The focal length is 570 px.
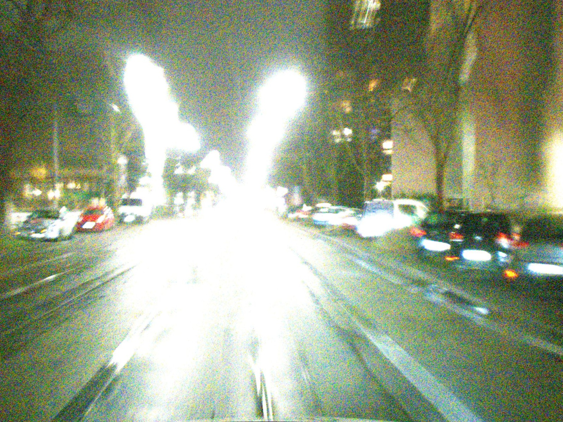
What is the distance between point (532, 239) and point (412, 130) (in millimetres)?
44553

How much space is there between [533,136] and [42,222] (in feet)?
86.8

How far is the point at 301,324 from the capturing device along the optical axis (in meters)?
7.37

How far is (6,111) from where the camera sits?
2051 centimetres

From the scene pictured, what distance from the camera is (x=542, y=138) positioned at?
32598 millimetres

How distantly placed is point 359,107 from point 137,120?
51.6 feet

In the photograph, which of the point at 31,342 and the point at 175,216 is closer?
the point at 31,342

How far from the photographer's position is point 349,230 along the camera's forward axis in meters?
29.7

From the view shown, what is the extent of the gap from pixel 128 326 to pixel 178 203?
6862cm

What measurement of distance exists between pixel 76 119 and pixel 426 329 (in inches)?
3048

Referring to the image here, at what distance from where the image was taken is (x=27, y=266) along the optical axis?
14.7 metres

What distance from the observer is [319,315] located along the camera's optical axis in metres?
8.17

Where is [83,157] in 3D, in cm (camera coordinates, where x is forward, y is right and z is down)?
(7743, -2728, -698)

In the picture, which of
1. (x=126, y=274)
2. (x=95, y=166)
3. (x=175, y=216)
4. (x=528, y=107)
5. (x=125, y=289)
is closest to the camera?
(x=125, y=289)

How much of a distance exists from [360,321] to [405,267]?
299 inches

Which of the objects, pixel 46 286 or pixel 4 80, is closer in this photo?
pixel 46 286

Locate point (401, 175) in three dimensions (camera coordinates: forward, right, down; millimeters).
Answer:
(53781, 11264, -3208)

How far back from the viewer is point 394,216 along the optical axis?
23.4 meters

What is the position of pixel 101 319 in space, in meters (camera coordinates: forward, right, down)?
(7.76, -2.48, 1.42)

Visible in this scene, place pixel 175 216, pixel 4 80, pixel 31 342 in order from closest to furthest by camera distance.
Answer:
pixel 31 342 < pixel 4 80 < pixel 175 216

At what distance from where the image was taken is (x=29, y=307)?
852 centimetres

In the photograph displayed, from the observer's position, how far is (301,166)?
244ft

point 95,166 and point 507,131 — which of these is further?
point 95,166
